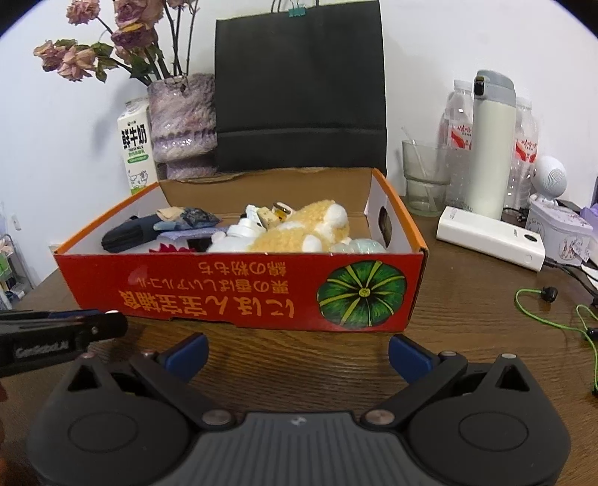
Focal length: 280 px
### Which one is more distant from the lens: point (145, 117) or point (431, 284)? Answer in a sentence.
Point (145, 117) sits farther back.

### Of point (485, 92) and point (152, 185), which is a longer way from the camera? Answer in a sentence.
It's point (152, 185).

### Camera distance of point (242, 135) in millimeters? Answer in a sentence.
I'd say 379 millimeters.

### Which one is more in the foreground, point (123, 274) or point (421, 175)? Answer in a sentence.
The closer one is point (123, 274).

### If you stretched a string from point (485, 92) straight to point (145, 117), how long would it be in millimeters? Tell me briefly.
About 551 millimeters apart.

